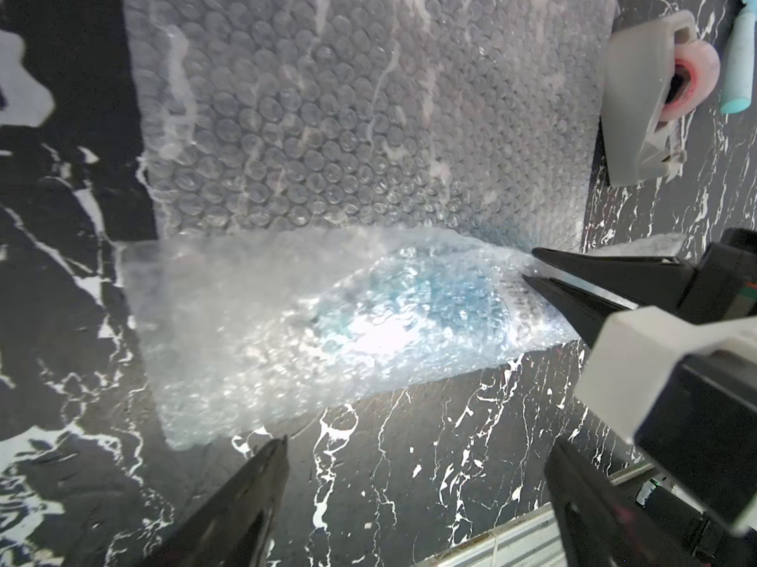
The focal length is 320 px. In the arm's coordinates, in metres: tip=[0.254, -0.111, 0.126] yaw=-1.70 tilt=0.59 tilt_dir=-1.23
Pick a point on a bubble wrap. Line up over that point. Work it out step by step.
Bubble wrap: at (324, 113)
Spot straight below the gripper: (322, 331)
Error right in the picture ≈ 0.008 m
Error up in the picture ≈ 0.113 m
Picture right, in the arm's axes = (cos(yaw), sin(yaw)) = (cos(-1.70), sin(-1.70)) = (-0.129, -0.992)
Picture up, in the arm's axes = (-sin(yaw), cos(yaw)) = (0.992, -0.129)
Move = error right · picture right + error up · picture up = 0.008 · (-0.129, -0.992) + 0.113 · (0.992, -0.129) = (0.111, -0.023) m
Goal = tip + move = (0.254, -0.111) + (0.111, -0.023) = (0.365, -0.134) m
Length of the move = √(0.111² + (-0.023)²) = 0.113 m
Lined up already (within 0.02 m)? 0.113 ≥ 0.02, so no
